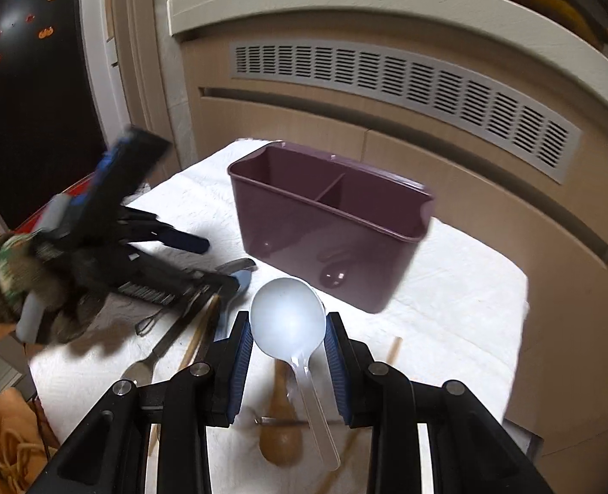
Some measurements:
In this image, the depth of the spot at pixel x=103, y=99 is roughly 47.6 inches.
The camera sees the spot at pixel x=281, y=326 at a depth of 5.1 inches.
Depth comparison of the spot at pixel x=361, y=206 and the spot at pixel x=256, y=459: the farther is the spot at pixel x=361, y=206.
